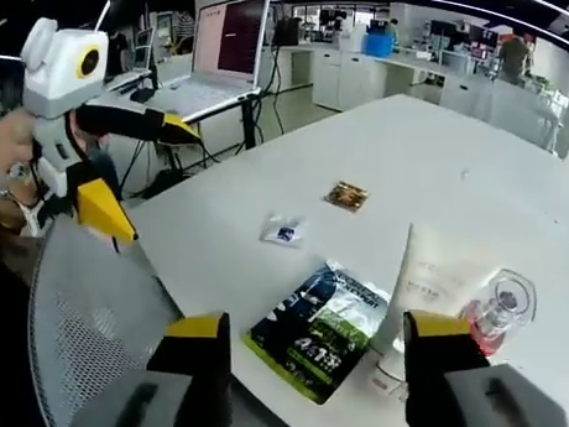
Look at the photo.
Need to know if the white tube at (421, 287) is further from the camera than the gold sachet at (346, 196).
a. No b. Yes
a.
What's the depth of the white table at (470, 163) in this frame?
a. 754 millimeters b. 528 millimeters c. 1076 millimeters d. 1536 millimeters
b.
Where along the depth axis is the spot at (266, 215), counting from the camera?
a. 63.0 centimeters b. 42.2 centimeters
b.
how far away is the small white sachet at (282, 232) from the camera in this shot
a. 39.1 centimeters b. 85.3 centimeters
a.
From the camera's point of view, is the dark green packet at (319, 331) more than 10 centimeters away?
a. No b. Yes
b.
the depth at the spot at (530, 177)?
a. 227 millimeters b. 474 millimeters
b.
